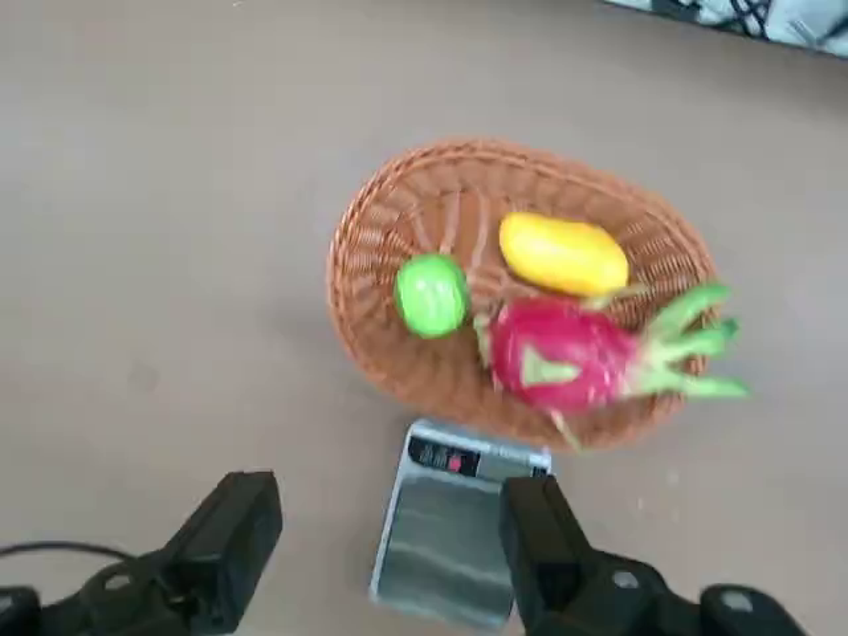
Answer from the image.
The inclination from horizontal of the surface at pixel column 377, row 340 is 60 degrees.
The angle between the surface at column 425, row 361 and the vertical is 34 degrees.
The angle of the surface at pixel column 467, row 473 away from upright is 89 degrees.
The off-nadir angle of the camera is 6 degrees.
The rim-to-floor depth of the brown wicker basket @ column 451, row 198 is 58 millimeters.
